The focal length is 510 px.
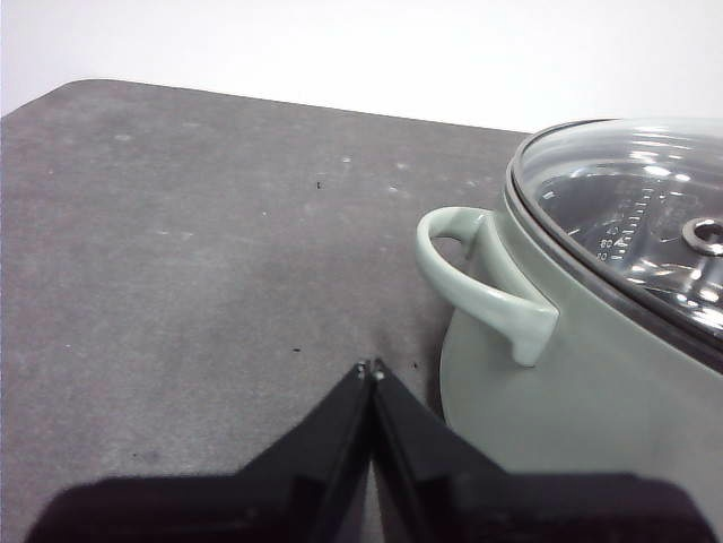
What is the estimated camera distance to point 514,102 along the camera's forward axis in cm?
75.8

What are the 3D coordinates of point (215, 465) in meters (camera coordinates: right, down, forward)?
(-0.075, 0.094, 0.249)

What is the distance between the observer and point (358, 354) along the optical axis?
12.77 inches

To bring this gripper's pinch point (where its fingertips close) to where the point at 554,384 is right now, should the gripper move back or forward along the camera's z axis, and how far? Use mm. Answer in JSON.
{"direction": "forward", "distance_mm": 59}

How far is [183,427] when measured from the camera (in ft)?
0.865

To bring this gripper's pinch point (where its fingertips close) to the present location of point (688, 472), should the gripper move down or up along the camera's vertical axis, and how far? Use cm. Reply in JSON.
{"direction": "down", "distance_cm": 3.5}

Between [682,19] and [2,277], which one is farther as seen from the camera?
[682,19]

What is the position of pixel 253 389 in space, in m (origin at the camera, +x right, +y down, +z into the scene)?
(-0.066, 0.066, 0.290)

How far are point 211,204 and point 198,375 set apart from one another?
0.676ft

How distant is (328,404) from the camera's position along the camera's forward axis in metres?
0.103

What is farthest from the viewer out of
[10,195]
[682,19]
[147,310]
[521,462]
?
[682,19]

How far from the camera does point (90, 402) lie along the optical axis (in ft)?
0.880

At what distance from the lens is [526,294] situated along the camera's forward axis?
0.193m

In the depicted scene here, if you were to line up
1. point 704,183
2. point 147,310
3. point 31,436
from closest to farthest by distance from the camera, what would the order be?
point 31,436
point 704,183
point 147,310

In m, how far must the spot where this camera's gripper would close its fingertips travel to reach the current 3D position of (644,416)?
0.095

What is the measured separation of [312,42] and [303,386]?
0.559 m

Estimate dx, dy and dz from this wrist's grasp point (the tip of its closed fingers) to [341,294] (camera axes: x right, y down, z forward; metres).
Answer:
(-0.020, -0.010, 0.239)

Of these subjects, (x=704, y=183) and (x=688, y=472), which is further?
(x=704, y=183)

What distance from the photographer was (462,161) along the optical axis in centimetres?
63.1

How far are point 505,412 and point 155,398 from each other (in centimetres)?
18.2

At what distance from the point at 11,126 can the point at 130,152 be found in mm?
134

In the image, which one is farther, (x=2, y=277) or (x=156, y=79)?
(x=156, y=79)

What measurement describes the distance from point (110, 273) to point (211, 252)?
71mm

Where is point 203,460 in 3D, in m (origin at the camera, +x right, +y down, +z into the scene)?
(-0.081, 0.092, 0.251)

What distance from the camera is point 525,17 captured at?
0.694 meters

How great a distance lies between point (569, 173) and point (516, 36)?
0.514m

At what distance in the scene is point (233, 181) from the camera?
0.499m
